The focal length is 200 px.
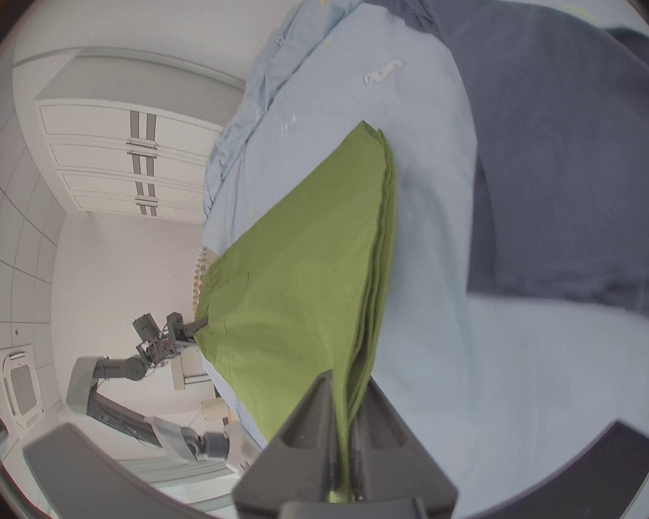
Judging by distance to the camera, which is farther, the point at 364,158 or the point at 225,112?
the point at 225,112

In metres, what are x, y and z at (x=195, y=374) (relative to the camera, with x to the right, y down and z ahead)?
(-2.216, 1.895, 2.735)

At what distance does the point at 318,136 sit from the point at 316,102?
8.8 cm

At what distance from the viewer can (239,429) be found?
41.4 cm

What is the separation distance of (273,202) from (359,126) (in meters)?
0.212

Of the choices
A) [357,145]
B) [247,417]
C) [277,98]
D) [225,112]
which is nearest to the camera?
[357,145]

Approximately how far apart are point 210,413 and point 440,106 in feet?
13.088

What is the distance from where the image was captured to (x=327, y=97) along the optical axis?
0.259 m

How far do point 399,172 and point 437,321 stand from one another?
12.2cm

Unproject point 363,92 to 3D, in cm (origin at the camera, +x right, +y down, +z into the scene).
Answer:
(4.5, -20.6, 19.9)

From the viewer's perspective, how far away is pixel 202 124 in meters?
1.021

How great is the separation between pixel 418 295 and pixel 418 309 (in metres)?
0.010

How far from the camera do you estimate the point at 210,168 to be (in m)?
0.851

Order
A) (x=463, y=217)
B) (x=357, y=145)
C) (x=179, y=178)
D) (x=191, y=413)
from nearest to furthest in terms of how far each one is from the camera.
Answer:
(x=463, y=217)
(x=357, y=145)
(x=179, y=178)
(x=191, y=413)

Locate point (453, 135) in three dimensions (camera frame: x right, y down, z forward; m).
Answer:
(0.095, -0.095, 0.118)

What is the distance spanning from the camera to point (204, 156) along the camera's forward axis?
129.3 centimetres

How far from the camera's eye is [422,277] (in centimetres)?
13.1

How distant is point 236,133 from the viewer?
0.624 metres

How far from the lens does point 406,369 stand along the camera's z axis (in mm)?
129

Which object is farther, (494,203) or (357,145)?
(357,145)

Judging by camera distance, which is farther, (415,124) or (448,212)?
(415,124)

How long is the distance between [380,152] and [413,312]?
0.424ft

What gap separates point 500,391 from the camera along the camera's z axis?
0.252 ft
